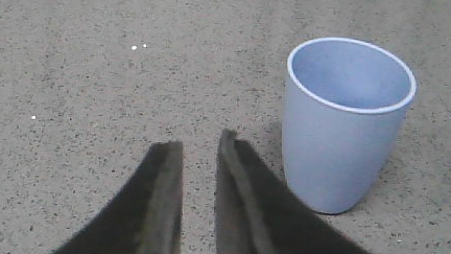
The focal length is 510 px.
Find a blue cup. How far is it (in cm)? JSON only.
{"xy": [349, 89], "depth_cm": 36.7}
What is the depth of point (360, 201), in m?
0.37
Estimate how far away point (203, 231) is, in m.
0.35
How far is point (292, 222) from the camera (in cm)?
8.0
